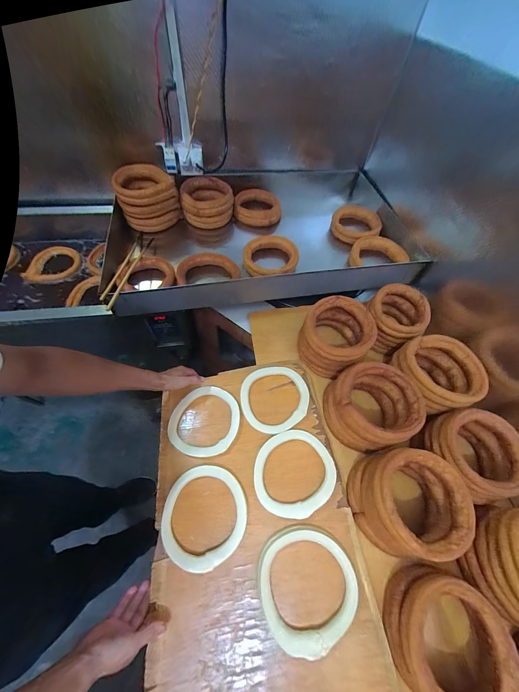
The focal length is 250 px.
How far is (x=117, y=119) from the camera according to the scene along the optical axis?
0.868m

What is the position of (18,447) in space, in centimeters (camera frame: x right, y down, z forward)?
(-126.0, 52.9, 129.3)

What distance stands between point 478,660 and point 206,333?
3.653ft

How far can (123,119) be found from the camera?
2.845 ft

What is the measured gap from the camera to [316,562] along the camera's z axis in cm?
53.6

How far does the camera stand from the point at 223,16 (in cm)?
67.8

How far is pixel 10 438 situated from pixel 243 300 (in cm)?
150.0

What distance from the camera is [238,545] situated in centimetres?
56.0

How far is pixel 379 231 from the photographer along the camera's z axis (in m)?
0.988

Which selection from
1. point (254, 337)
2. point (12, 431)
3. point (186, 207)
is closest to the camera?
point (254, 337)

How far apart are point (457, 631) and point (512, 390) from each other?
56.9cm

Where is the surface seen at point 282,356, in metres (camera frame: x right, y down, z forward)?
(0.075, 0.034, 0.826)

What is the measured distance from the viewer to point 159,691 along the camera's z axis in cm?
45.8

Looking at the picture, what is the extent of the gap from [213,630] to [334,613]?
0.245m

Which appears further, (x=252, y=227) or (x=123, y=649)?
(x=252, y=227)

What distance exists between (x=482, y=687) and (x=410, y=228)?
134.0 centimetres

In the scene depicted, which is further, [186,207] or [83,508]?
[83,508]

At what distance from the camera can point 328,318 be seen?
84.5cm

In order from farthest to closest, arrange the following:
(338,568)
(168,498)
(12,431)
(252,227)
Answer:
(12,431)
(252,227)
(168,498)
(338,568)

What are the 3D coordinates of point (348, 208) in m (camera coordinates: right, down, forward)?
(0.377, -0.584, 1.051)

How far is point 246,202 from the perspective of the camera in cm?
117.8

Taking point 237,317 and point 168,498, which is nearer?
point 168,498

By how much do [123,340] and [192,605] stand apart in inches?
38.00
